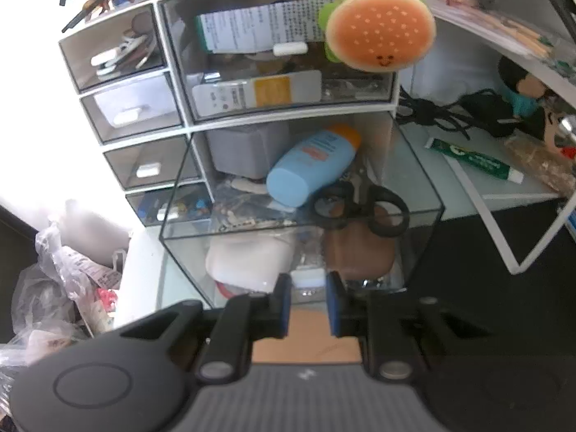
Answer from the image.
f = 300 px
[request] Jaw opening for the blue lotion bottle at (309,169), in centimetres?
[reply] 3.9 centimetres
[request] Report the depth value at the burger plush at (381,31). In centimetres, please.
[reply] 13.2 centimetres
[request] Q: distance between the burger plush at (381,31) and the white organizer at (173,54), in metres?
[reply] 0.119 metres
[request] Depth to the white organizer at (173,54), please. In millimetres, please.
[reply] 152 millimetres
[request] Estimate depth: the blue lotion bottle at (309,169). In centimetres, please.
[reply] 20.1 centimetres
